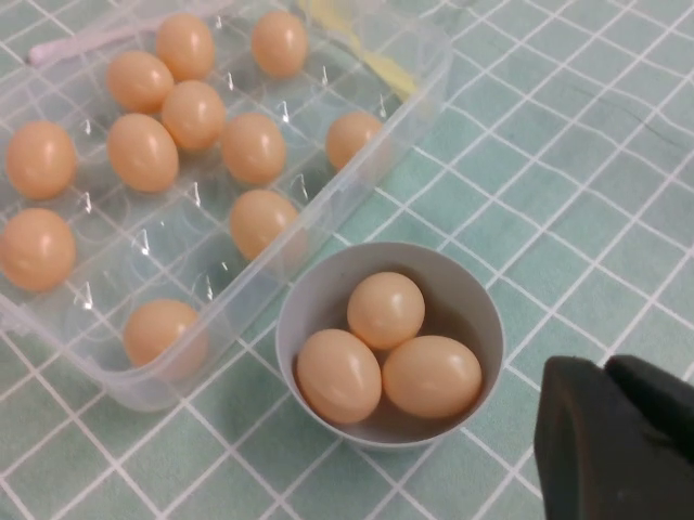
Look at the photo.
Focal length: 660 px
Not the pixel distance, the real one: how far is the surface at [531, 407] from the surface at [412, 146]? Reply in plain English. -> The surface at [531, 407] and the surface at [412, 146] are 7.8 inches apart.
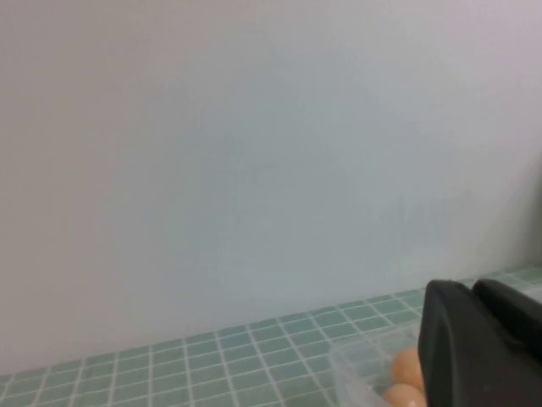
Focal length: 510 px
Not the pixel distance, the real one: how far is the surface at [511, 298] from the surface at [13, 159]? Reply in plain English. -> The surface at [511, 298] and the surface at [13, 159] are 24.4 inches apart.
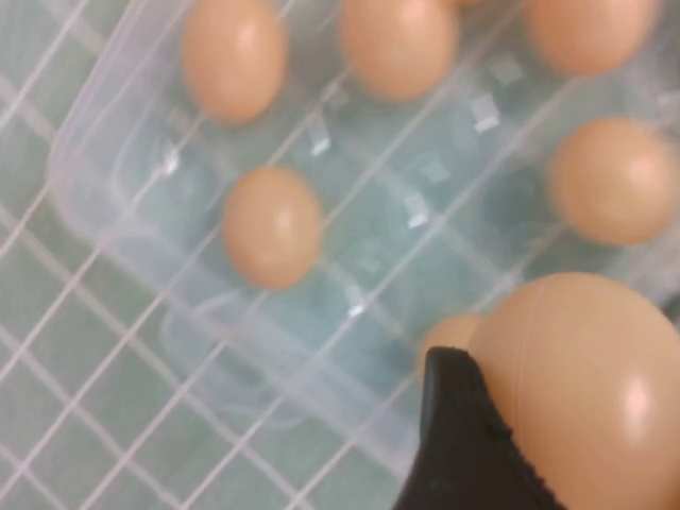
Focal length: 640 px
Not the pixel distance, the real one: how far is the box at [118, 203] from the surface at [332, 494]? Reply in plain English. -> The box at [118, 203] and the surface at [332, 494] are 7.0 inches apart.
